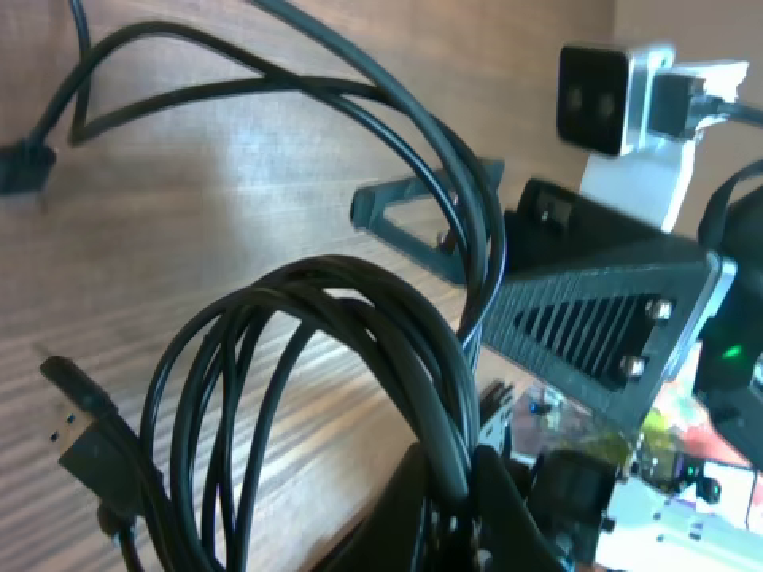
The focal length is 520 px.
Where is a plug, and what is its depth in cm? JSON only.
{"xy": [21, 164], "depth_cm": 17.8}
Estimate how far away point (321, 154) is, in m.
0.305
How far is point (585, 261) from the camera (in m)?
0.159
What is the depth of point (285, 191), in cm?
28.5
